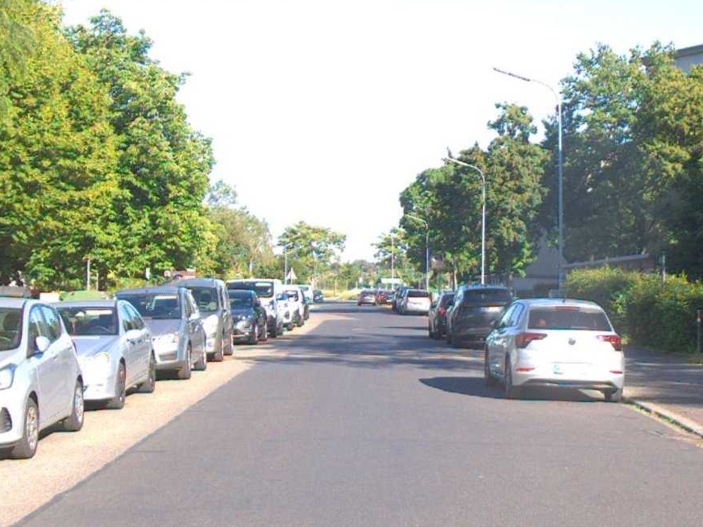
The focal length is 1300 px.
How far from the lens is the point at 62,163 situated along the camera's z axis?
131 ft

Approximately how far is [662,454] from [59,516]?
20.7 feet

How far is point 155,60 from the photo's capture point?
50.7 meters

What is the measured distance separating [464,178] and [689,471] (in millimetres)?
68472

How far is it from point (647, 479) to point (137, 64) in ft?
142

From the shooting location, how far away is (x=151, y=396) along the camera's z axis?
1951cm

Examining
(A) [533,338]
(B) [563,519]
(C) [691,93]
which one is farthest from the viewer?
(C) [691,93]

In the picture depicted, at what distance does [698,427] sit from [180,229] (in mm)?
34906

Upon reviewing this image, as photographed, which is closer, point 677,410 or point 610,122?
point 677,410

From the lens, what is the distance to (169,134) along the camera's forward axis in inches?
1963

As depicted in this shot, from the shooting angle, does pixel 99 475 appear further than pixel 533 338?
No

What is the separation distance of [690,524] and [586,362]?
9.91m

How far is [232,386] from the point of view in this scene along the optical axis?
20.9 m

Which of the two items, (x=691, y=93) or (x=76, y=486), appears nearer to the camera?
(x=76, y=486)

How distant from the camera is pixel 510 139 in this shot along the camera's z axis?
261ft

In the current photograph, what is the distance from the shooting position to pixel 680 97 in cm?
7115

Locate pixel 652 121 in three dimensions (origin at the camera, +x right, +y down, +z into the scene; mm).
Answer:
(16725, -7539, 71988)

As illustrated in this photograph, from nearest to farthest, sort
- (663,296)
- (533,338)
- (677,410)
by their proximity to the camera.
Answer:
(677,410) < (533,338) < (663,296)

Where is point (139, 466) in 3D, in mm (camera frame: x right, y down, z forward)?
(-1882, 1721, 11595)

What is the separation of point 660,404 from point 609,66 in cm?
6234

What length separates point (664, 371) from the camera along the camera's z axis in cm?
2328

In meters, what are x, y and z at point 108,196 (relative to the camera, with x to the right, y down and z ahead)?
(-7.79, -2.05, 42.10)

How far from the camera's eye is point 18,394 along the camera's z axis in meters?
12.2
